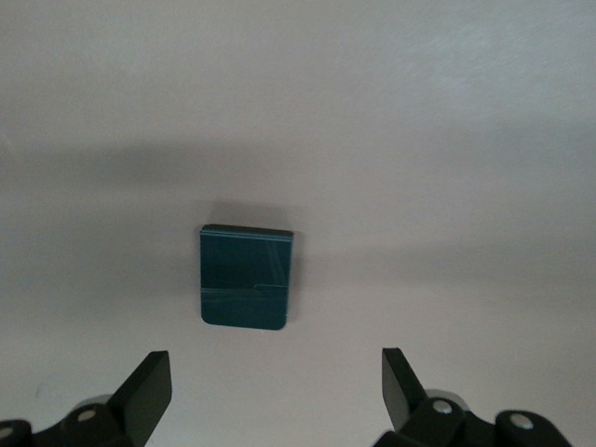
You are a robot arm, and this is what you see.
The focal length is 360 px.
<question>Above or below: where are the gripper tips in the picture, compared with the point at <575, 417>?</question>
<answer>Above.</answer>
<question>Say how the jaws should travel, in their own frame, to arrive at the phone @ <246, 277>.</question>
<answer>1.2 inches to the left, 0.2 inches up, 4.7 inches forward.</answer>
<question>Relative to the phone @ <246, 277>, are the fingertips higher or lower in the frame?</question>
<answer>Lower.</answer>
